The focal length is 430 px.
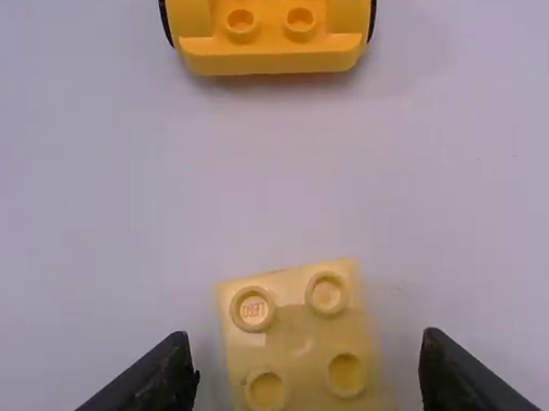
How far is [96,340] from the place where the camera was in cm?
11.3

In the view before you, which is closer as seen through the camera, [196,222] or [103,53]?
[196,222]

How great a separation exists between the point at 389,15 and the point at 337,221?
0.256ft

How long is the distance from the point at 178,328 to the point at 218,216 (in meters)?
0.032

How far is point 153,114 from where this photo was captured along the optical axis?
0.135 metres

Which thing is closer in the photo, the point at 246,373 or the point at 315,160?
the point at 246,373

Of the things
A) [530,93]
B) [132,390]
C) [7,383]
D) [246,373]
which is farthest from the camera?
[530,93]

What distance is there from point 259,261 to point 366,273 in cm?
3.0

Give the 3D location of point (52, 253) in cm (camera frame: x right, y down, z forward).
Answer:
(-6.1, 1.3, 12.2)

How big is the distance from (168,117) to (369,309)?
0.083 m

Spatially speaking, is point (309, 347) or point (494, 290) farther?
point (494, 290)

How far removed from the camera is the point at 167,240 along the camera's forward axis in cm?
12.1

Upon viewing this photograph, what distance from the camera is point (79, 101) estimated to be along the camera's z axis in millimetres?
138

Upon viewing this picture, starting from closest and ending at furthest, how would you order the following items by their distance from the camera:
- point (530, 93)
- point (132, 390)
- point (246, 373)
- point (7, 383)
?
point (132, 390) → point (246, 373) → point (7, 383) → point (530, 93)

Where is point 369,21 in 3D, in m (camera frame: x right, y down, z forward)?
(0.027, -0.053, 0.119)

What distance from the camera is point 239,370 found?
90 millimetres

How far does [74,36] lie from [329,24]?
8.8cm

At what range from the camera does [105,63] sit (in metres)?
0.142

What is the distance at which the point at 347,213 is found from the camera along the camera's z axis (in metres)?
0.122

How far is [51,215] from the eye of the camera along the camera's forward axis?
125 millimetres

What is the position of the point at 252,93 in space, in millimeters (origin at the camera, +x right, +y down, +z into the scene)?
(-7, -36, 136)

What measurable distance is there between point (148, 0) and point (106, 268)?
9.5 cm

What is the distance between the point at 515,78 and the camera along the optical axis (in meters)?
0.134
